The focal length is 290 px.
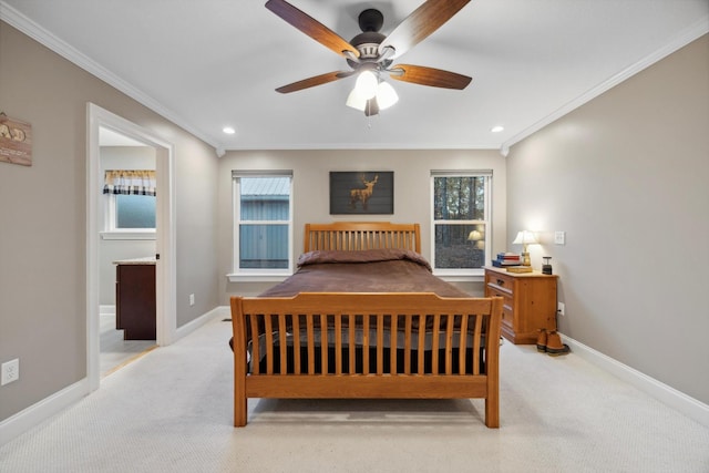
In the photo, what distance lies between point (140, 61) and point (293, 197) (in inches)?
86.7

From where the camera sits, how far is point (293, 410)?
1853 mm

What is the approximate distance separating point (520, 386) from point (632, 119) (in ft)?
7.08

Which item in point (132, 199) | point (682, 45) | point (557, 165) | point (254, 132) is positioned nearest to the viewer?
point (682, 45)

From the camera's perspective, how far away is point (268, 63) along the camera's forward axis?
81.7 inches

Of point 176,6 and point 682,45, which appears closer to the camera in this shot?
point 176,6

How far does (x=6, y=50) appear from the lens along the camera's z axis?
5.27ft

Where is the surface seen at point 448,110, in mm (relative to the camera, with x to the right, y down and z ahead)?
(923, -1245, 2898)

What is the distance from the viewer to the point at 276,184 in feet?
13.8

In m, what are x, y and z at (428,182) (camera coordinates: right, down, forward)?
(1.02, -0.75, 4.06)

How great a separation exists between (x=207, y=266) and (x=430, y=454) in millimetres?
3299

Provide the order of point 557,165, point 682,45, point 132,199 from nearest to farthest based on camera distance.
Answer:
1. point 682,45
2. point 557,165
3. point 132,199

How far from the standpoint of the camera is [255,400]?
199cm

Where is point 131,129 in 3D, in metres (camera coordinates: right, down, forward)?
(-1.87, -0.90, 2.46)

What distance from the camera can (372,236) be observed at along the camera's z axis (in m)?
3.96

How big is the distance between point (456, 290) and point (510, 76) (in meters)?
1.70

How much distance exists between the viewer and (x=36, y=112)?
1.76m

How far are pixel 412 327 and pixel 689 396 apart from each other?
1.79 m

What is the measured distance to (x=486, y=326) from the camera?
5.61 ft

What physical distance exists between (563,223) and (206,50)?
3.38 m

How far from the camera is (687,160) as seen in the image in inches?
72.5

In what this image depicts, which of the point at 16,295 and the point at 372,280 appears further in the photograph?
the point at 372,280

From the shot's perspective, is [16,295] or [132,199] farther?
[132,199]
